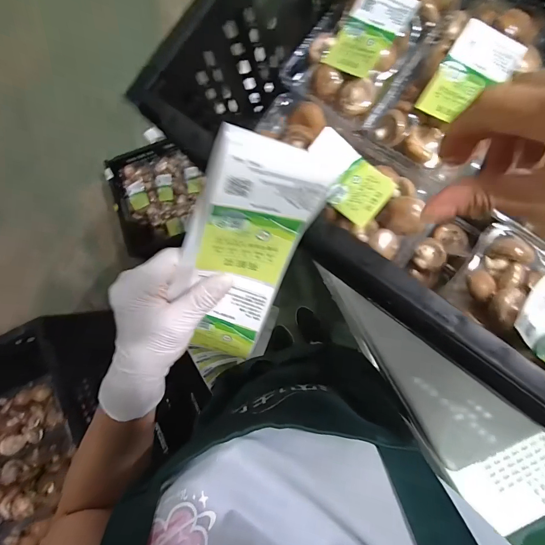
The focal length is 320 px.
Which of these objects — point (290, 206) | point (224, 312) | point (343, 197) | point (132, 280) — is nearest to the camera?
point (290, 206)

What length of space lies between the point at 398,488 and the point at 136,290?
0.705 feet

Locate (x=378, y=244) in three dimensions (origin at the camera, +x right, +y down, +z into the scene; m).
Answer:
(0.118, -0.032, 0.355)

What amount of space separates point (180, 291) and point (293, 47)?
1.056ft

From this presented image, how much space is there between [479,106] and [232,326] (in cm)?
20.4

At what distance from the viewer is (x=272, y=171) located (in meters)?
0.17

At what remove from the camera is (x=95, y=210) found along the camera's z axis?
159.7cm

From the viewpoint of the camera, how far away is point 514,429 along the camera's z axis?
38.7cm

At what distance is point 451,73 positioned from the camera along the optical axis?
1.053 ft

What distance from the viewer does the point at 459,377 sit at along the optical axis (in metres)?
0.40

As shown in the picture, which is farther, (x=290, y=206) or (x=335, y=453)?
(x=335, y=453)

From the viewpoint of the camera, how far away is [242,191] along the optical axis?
174 millimetres

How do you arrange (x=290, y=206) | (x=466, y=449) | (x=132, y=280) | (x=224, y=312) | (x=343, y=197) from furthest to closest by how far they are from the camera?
(x=466, y=449)
(x=343, y=197)
(x=224, y=312)
(x=132, y=280)
(x=290, y=206)

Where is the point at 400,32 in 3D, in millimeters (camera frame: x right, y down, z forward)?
(138, -260, 337)

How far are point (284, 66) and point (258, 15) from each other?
0.287 feet

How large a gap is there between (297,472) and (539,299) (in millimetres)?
269

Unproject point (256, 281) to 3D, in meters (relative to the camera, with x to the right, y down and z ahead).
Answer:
(-0.012, 0.006, 0.235)

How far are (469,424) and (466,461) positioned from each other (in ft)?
0.14

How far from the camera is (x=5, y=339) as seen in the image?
0.53m

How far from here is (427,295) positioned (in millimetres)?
205

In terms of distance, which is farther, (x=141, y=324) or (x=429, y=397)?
(x=429, y=397)

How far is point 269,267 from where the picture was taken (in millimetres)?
229

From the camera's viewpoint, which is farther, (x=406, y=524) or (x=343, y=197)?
(x=343, y=197)
